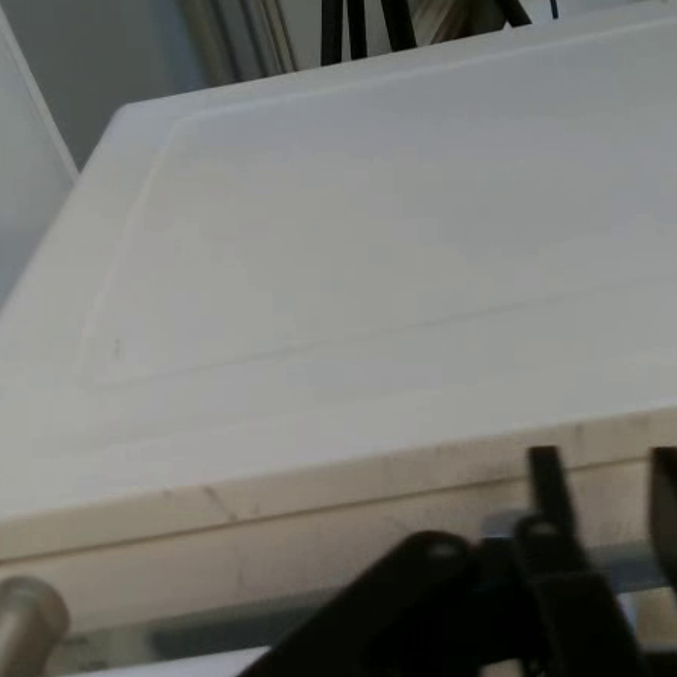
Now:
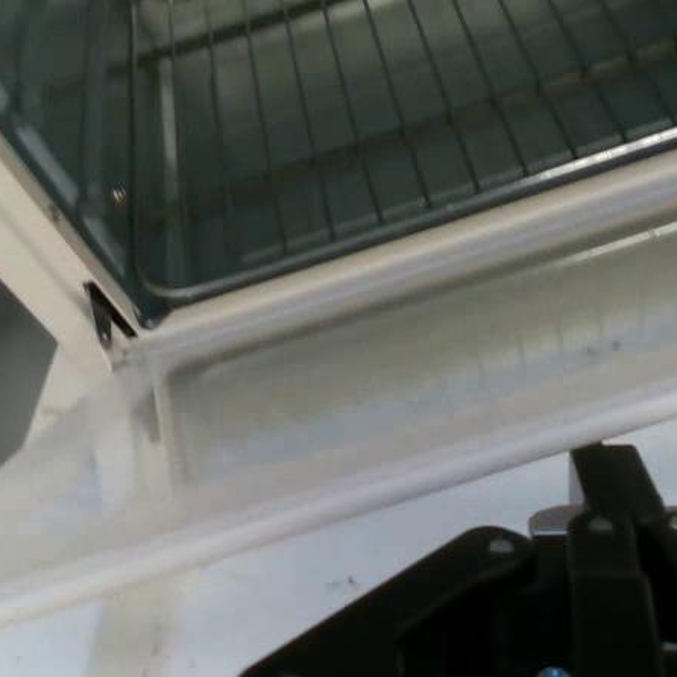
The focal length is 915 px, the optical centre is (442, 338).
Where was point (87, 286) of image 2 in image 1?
out of view
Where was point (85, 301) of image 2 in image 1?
out of view
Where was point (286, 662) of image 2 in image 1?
on the gripper
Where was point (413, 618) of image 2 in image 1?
on the gripper
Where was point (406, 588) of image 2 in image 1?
on the gripper
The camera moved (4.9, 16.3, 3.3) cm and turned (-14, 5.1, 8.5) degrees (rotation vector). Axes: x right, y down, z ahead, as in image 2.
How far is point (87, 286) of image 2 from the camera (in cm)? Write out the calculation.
In image 1: out of view, so can't triangulate
Depth by eye ≈ 37.3 cm
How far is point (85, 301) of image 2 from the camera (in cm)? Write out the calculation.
In image 1: out of view, so can't triangulate
Depth by eye ≈ 37.9 cm
